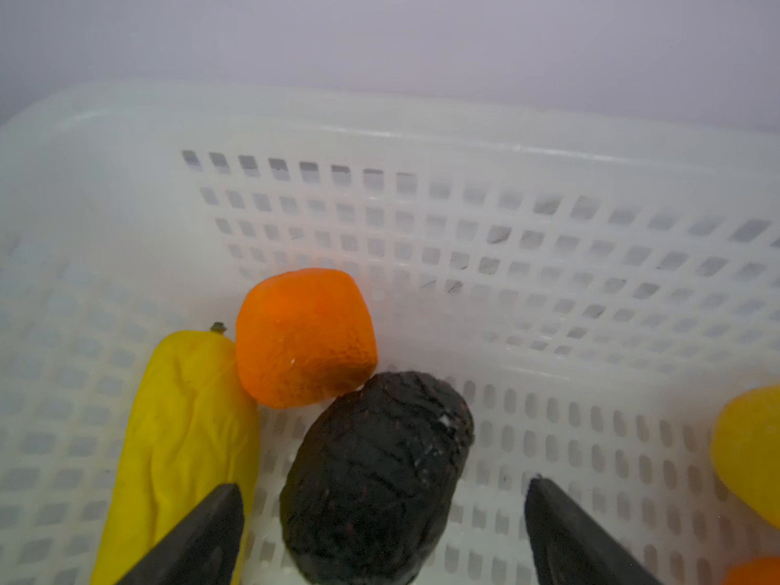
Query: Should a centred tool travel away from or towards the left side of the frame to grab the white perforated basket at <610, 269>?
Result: away from
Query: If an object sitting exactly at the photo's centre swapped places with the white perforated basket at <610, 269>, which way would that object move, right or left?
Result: right
